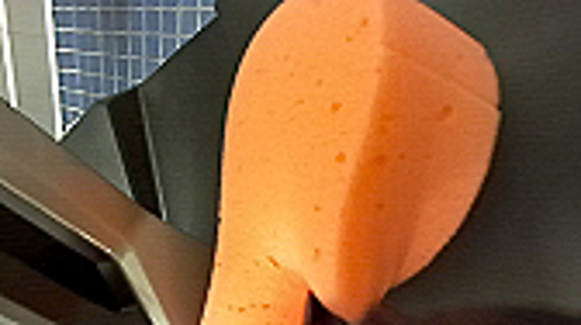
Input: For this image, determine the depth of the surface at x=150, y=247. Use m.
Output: 0.171 metres
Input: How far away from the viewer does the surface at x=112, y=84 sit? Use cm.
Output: 76.2 centimetres
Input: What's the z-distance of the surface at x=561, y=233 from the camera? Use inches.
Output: 6.3 inches
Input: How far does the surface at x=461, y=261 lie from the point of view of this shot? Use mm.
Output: 187 millimetres
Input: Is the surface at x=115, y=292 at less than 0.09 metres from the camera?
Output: No
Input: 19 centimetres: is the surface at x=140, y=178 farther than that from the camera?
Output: Yes
